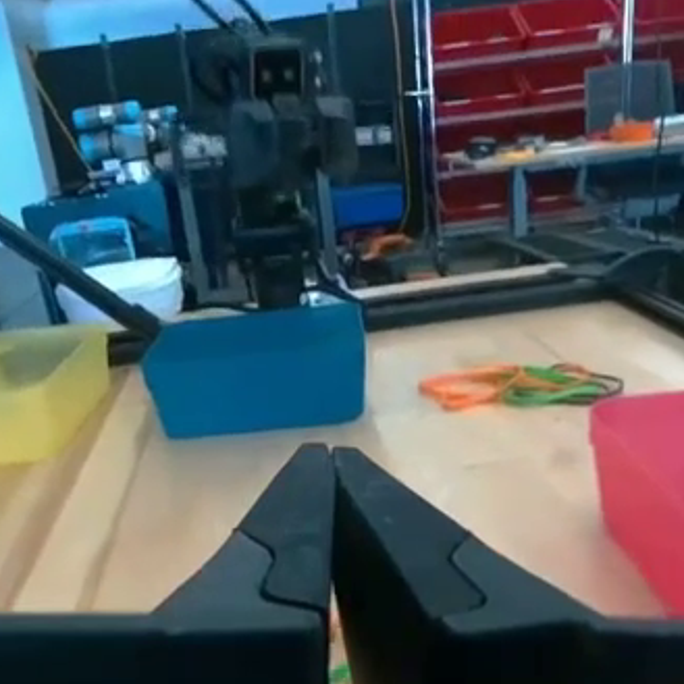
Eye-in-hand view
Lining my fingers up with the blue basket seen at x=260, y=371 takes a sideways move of two centimetres to the left.
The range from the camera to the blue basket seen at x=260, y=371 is fifty-three centimetres.
